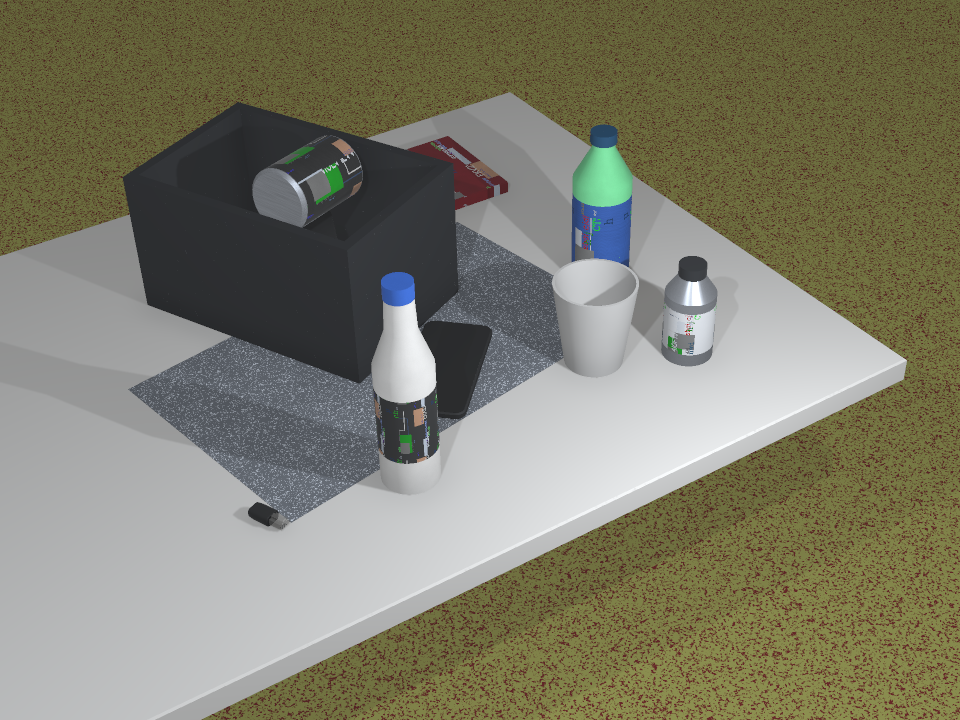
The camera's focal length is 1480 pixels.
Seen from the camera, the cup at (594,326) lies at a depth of 5.0 ft.
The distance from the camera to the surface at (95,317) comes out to 5.6 ft.
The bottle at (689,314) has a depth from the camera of 5.1 ft.
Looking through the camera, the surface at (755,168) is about 10.8 ft away.
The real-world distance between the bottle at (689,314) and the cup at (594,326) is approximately 0.3 ft.
